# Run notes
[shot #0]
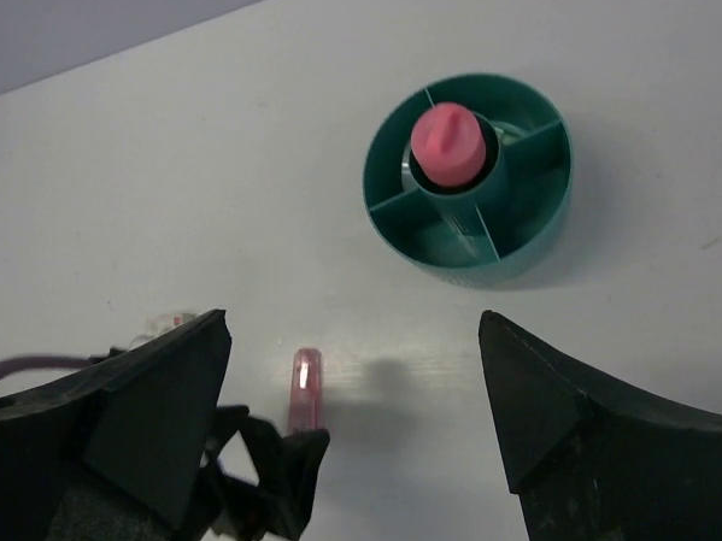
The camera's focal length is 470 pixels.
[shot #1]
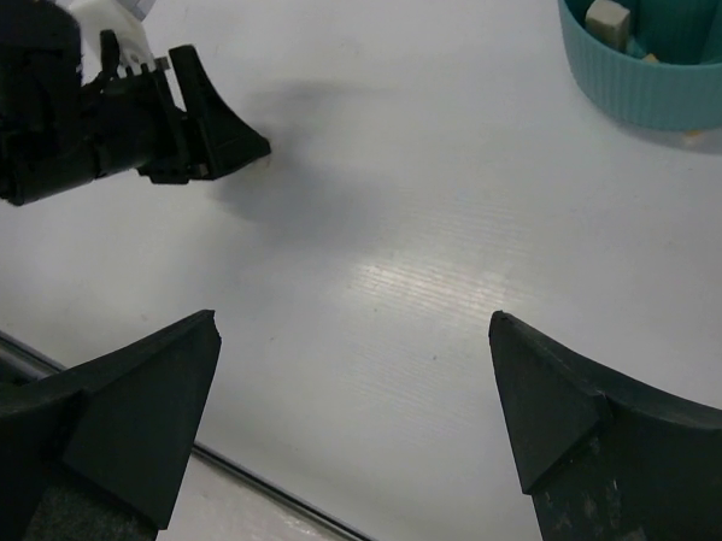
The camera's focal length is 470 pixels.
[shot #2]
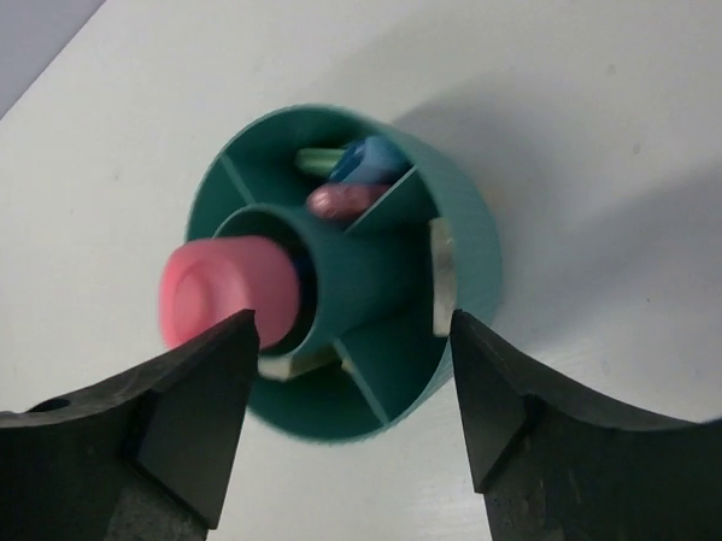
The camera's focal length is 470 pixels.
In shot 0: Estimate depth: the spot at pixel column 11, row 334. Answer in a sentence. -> It's 62.1 cm away.
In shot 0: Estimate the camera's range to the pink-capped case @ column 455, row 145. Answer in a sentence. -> I'd estimate 27.0 cm.
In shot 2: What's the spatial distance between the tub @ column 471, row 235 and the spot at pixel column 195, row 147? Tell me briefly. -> About 26.3 cm.
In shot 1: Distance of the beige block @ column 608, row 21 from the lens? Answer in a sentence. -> It's about 24.8 cm away.
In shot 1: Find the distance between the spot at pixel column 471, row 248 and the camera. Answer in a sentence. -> I'd say 34.3 cm.
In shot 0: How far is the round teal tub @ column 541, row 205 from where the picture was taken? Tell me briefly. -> About 37.2 cm from the camera.
